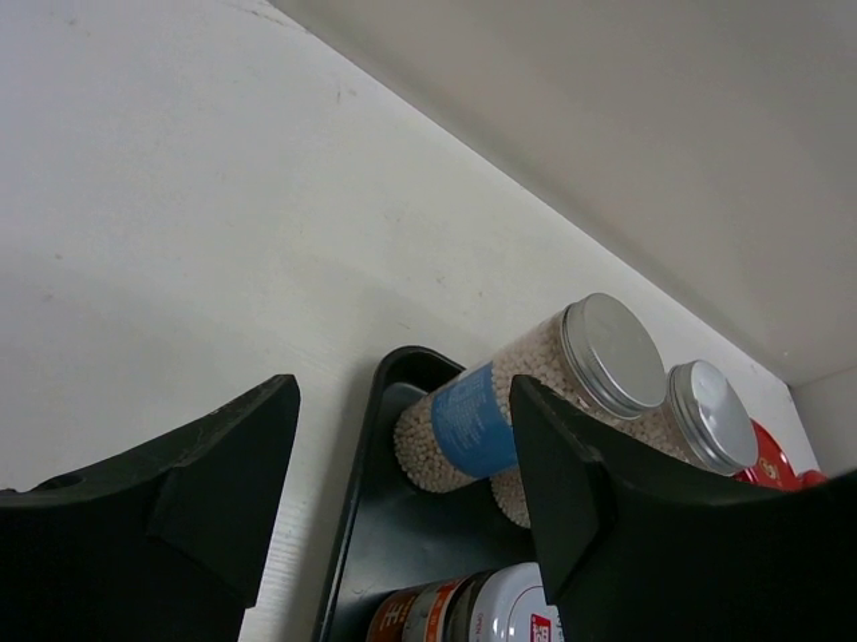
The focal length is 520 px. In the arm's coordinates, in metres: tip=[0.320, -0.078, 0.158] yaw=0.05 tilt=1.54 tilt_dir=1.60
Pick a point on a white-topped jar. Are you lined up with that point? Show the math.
White-topped jar: at (516, 609)
Going straight down, the gripper lands at: (223, 517)
Gap right in the image ≈ 0.089 m
Gap up in the image ≈ -0.043 m
Image right, in the arm's axes = (cos(yaw), sin(yaw)) = (cos(0.05), sin(0.05)) = (0.999, 0.050)
Image up, in the arm's axes = (-sin(yaw), cos(yaw)) = (-0.050, 0.999)
Move = gap right × image right + gap up × image up = 0.089 × (0.999, 0.050) + (-0.043) × (-0.050, 0.999) = (0.091, -0.039) m
New position = tip + move = (0.320, -0.078) + (0.091, -0.039) = (0.411, -0.117) m
Length of the move = √(0.091² + (-0.039)²) = 0.099 m
Lined up (within 0.02 m)? 0.099 ≥ 0.02, so no
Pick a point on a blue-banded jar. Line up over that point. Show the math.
Blue-banded jar: at (498, 408)
Going straight down, the gripper lands at: (223, 517)
Gap right in the image ≈ 0.091 m
Gap up in the image ≈ 0.045 m
Image right, in the arm's axes = (cos(yaw), sin(yaw)) = (cos(0.05), sin(0.05)) = (0.999, 0.050)
Image up, in the arm's axes = (-sin(yaw), cos(yaw)) = (-0.050, 0.999)
Move = gap right × image right + gap up × image up = 0.091 × (0.999, 0.050) + 0.045 × (-0.050, 0.999) = (0.089, 0.050) m
New position = tip + move = (0.320, -0.078) + (0.089, 0.050) = (0.409, -0.028) m
Length of the move = √(0.089² + 0.050²) = 0.102 m
Lined up already (within 0.02 m)? 0.102 ≥ 0.02, so no
